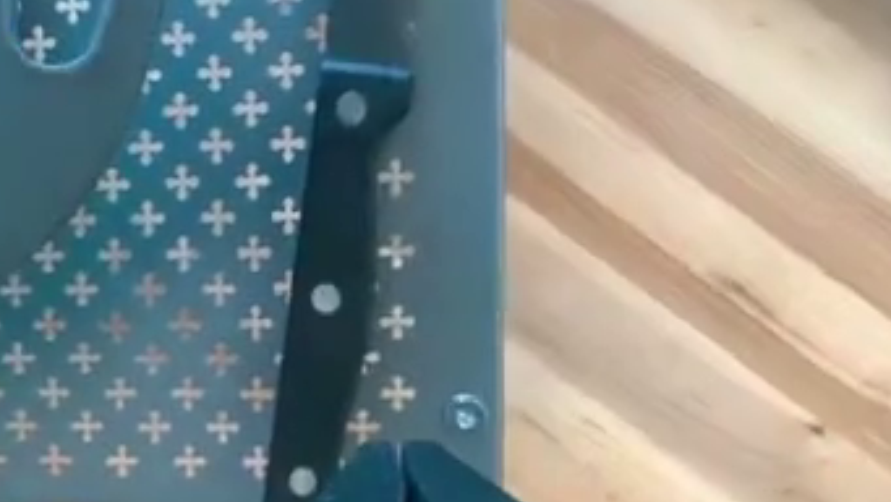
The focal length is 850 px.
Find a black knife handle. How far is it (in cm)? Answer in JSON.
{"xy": [361, 90], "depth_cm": 17.9}
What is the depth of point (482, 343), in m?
0.187
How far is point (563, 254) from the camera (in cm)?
31.5
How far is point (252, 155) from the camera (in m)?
0.188
